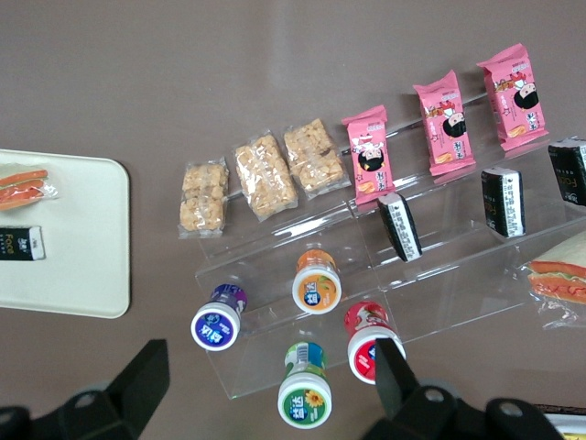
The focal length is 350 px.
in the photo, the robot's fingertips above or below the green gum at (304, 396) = above
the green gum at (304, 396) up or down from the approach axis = down
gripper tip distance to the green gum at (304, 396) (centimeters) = 23.2
